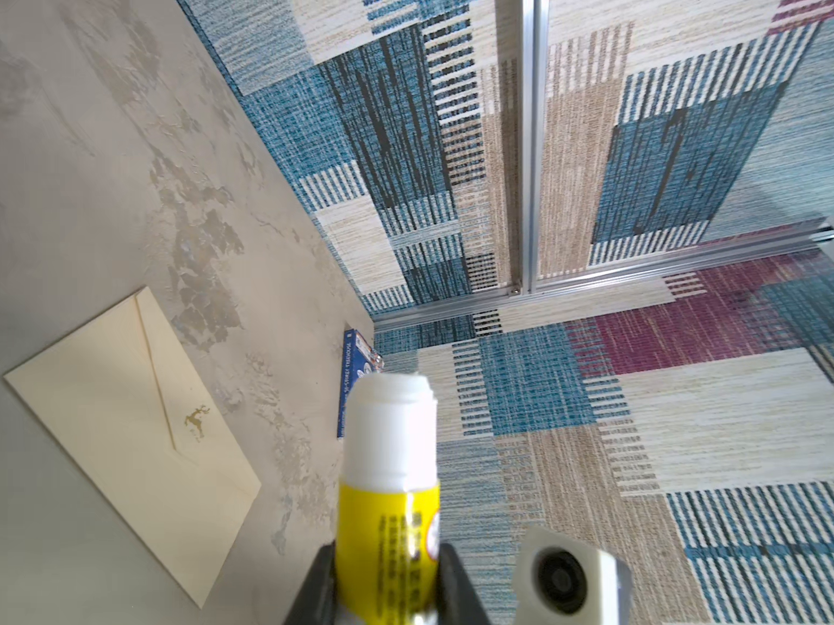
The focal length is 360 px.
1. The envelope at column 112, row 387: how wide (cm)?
11.1cm.
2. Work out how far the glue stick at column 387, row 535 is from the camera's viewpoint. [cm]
7.6cm.
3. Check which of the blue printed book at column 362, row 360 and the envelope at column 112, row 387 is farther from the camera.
The blue printed book.
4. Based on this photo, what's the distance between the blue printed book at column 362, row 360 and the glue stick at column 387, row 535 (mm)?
615mm.
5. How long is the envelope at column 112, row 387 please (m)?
0.216m.
